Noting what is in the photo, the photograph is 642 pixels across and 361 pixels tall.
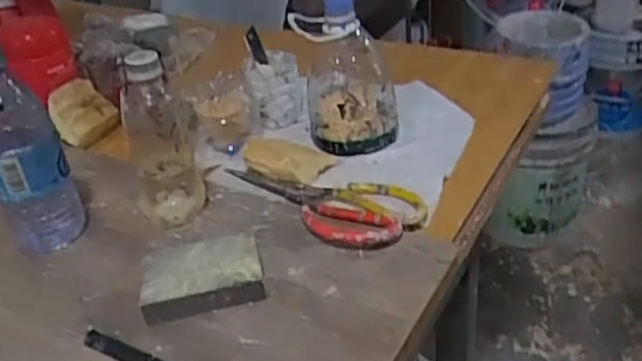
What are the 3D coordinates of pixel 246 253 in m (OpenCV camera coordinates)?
(-0.063, 0.061, 0.572)

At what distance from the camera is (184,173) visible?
0.63m

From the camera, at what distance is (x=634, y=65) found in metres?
2.00

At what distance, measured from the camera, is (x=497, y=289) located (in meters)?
1.77

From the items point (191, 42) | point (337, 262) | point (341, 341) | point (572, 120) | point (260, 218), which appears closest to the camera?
point (341, 341)

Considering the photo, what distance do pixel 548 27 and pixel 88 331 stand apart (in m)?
1.41

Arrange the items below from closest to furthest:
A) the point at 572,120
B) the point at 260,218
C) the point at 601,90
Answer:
the point at 260,218 → the point at 572,120 → the point at 601,90

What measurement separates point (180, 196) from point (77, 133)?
225 mm

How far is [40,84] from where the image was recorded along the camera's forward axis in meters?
0.80

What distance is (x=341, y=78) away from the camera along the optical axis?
0.76m

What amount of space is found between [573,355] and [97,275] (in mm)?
1258

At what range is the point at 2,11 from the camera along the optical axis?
922 millimetres

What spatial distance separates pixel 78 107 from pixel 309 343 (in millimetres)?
463

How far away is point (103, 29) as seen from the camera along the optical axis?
93.4cm

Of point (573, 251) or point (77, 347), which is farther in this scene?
point (573, 251)

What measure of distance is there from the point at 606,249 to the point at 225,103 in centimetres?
136.8

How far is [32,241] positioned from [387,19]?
4.995 feet

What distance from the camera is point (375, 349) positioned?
0.50 meters

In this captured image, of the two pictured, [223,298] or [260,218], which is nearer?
[223,298]

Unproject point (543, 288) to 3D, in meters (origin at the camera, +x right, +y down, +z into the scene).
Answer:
(0.565, 0.275, 1.710)

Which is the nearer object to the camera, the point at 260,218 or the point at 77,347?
the point at 77,347

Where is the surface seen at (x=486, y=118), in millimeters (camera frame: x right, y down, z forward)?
(193, -72, 787)

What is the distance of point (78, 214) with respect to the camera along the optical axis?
65.1cm
